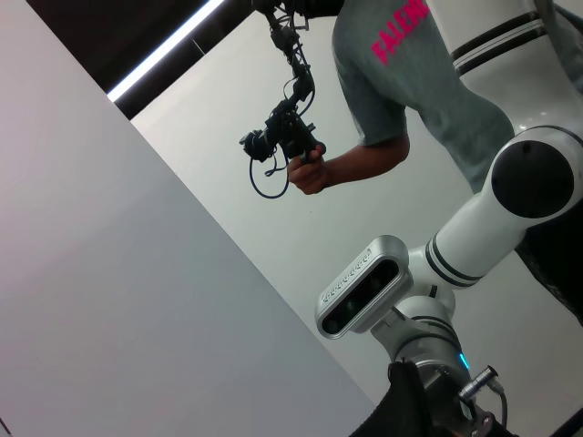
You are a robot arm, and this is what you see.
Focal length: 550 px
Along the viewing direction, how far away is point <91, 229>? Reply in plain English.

About 0.84 m from the camera.

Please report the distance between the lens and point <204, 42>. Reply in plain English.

Roughly 4.10 m.

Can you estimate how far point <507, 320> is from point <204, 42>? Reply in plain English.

~2.86 m

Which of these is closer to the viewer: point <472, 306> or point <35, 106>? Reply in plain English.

Point <35, 106> is closer.

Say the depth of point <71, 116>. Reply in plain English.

It's 0.90 m away.

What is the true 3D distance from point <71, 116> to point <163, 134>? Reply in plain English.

About 2.10 m apart.

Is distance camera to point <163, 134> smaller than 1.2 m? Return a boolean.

False

